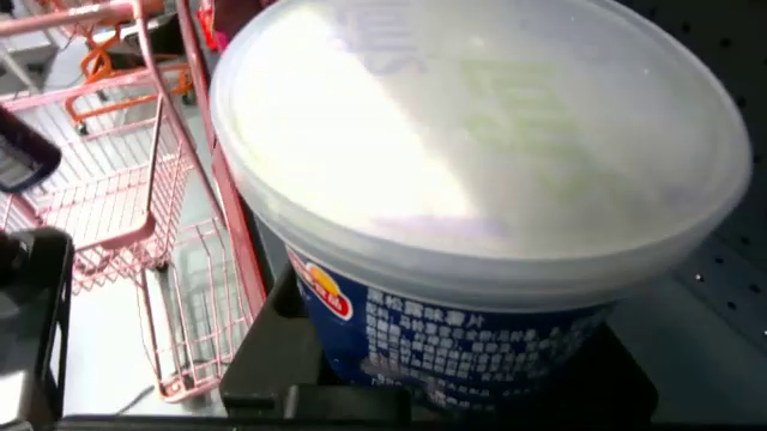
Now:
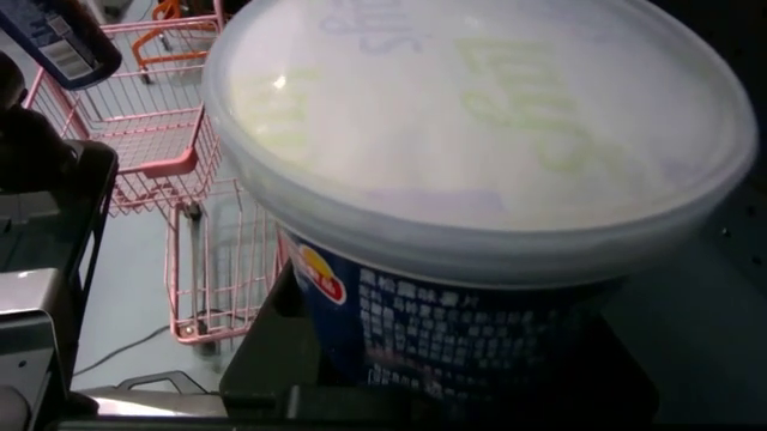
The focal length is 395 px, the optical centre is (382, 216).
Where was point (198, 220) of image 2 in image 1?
[165, 272]
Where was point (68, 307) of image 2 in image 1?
[45, 407]
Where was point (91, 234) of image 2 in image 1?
[57, 325]
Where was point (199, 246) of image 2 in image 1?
[171, 297]
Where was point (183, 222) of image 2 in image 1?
[150, 276]
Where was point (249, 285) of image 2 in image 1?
[230, 329]
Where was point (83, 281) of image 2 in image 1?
[56, 377]
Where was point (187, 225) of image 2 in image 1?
[155, 279]
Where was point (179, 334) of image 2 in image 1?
[165, 394]
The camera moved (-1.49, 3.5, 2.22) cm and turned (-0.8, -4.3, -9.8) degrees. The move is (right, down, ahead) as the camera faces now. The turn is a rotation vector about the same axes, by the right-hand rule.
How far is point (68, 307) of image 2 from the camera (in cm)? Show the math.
Same point in image 1: (45, 407)
Lens distortion: small
Corrected for the turn = (45, 407) rotated by (0.8, 4.3, 9.8) degrees = (70, 335)
Disparity in y = 335 - 307 = 28 px
Pixels from centre = 335 - 216 = 119 px
Depth = (focal length * move down - pixels from centre * move ahead) / disparity = (395 * 3.5 - 119 * 2.22) / 28 = (1382.5 - 264.18) / 28 = 1118.32 / 28 = 39.9 cm
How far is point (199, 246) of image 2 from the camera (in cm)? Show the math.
Same point in image 1: (171, 297)
Lens distortion: small
Corrected for the turn = (171, 297) rotated by (0.8, 4.3, 9.8) degrees = (198, 255)
Disparity in y = 255 - 246 = 9 px, too small to triangulate
Depth ≈ 128.8 cm
